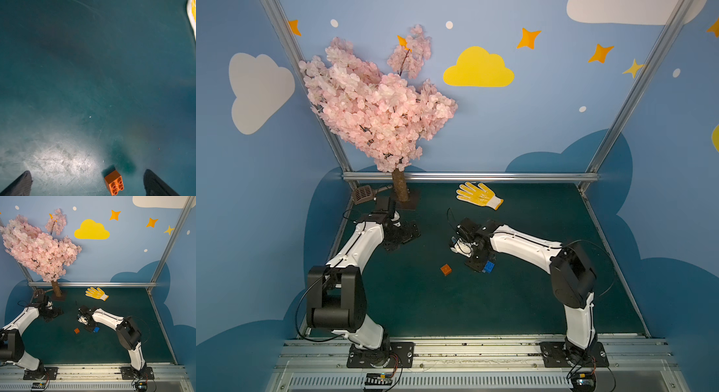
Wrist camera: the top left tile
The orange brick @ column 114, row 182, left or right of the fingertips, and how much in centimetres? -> About 5cm right.
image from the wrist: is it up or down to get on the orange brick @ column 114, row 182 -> Down, in the camera frame.
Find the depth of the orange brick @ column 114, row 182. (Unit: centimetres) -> About 23cm.
